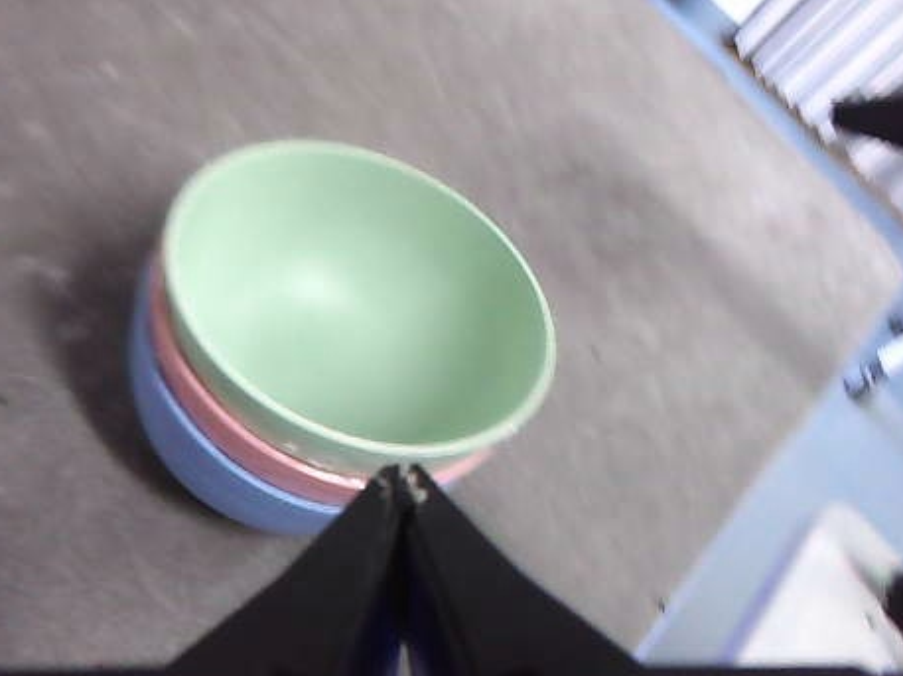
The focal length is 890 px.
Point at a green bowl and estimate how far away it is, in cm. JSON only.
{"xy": [357, 300], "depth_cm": 41.3}
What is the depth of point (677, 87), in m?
0.88
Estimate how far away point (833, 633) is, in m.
0.51
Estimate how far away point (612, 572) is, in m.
0.46
